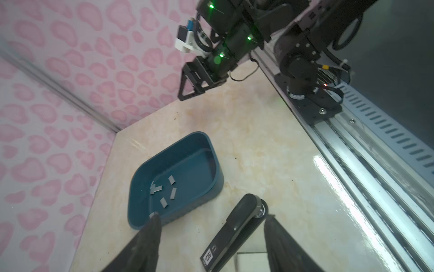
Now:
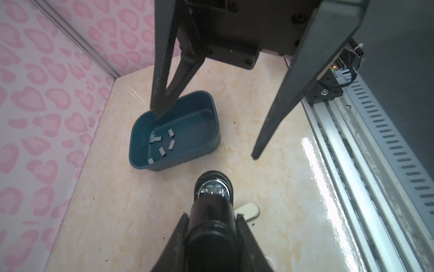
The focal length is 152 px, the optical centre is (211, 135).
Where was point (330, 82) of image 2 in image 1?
[325, 101]
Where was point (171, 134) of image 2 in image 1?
[172, 182]
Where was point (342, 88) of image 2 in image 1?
[340, 105]
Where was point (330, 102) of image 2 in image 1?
[331, 120]
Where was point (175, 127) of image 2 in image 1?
[175, 172]
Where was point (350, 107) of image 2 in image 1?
[354, 121]
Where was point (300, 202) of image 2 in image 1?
[332, 245]
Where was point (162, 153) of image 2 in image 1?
[164, 204]
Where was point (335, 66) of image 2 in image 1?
[325, 84]
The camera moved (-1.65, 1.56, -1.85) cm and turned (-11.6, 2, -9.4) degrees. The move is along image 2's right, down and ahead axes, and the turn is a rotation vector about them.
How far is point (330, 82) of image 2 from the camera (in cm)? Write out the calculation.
Match in image 1: (325, 101)
Lens distortion: small
With the camera's turn undone = (325, 101) rotated by (11.6, -2, 9.4) degrees = (329, 88)
Disparity in y = 88 - 82 = 6 px, too small to triangulate
Depth by eye: about 36.0 cm
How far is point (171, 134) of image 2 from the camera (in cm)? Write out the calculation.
Match in image 1: (172, 182)
Lens distortion: small
With the camera's turn undone = (172, 182) rotated by (11.6, -2, 9.4) degrees = (163, 143)
Disparity in y = 143 - 134 = 9 px, too small to triangulate
Depth by eye: about 44.9 cm
